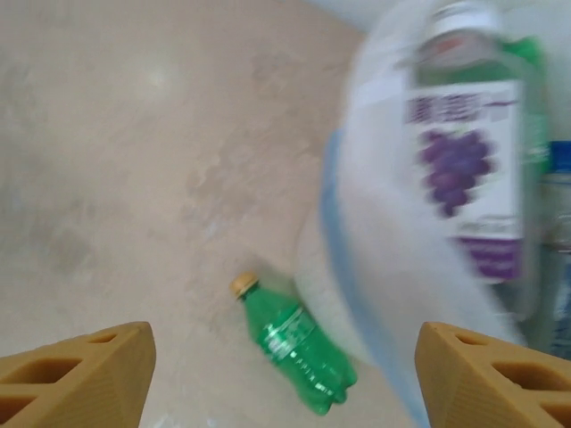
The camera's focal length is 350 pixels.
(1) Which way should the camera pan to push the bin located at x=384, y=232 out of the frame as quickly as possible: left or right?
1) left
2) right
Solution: 1
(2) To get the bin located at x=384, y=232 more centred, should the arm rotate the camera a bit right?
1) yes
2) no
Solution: 1
